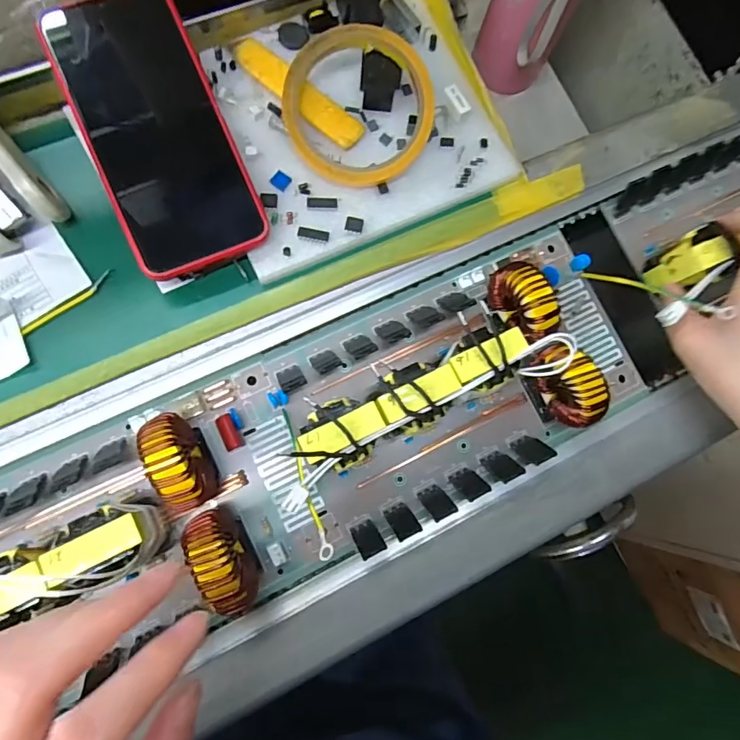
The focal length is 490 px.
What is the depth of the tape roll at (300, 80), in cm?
30.8
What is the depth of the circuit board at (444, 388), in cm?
29.2
